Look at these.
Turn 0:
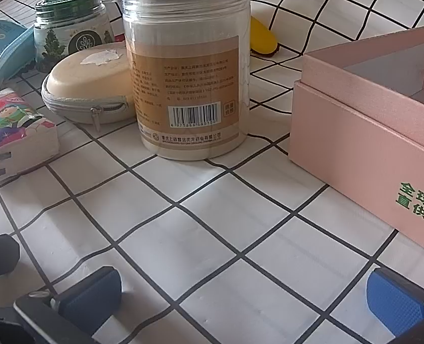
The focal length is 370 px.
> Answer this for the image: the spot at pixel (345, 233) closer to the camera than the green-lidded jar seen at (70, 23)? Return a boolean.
True
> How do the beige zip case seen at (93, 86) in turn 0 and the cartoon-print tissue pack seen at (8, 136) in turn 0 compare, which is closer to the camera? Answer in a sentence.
Of the two, the beige zip case seen at (93, 86) in turn 0 and the cartoon-print tissue pack seen at (8, 136) in turn 0, the one nearest the camera is the cartoon-print tissue pack.
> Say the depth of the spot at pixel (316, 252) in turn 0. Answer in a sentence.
The range from the camera to the spot at pixel (316, 252) in turn 0 is 175 millimetres.
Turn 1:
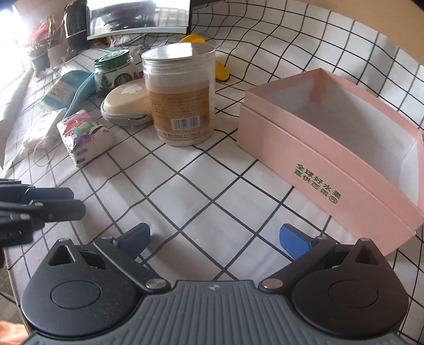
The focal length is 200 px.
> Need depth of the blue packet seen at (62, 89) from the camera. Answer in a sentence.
In this image, the depth of the blue packet seen at (62, 89) is roughly 268 millimetres.
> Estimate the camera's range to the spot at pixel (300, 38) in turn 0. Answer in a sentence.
The spot at pixel (300, 38) in turn 0 sits 381 millimetres from the camera.
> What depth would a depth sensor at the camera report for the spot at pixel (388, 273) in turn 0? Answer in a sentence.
From the lens, the spot at pixel (388, 273) in turn 0 is about 113 millimetres away.
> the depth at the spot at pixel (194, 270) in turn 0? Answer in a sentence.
The depth of the spot at pixel (194, 270) in turn 0 is 168 millimetres.
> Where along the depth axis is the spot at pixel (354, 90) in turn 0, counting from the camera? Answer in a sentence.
The z-distance from the camera to the spot at pixel (354, 90) in turn 0 is 172 millimetres.
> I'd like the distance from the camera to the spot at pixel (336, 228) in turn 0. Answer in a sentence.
The distance between the lens and the spot at pixel (336, 228) in turn 0 is 186 millimetres.
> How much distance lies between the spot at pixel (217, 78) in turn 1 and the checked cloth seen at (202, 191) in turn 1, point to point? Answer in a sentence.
The vector from the spot at pixel (217, 78) in turn 1 to the checked cloth seen at (202, 191) in turn 1 has a length of 245 millimetres.
